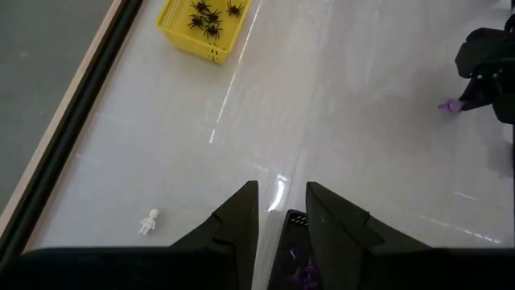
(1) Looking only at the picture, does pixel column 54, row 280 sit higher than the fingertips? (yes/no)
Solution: No.
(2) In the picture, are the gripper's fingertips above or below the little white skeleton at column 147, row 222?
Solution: Above.
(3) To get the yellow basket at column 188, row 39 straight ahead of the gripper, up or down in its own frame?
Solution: up
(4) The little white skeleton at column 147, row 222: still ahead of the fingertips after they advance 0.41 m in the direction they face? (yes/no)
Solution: No.
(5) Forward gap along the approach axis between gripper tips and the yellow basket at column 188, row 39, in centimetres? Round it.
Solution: 31
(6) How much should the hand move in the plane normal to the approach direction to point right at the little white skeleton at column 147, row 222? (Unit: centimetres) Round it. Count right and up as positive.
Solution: (-16, -16)
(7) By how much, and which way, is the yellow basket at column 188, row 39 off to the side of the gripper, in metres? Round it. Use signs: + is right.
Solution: -0.11
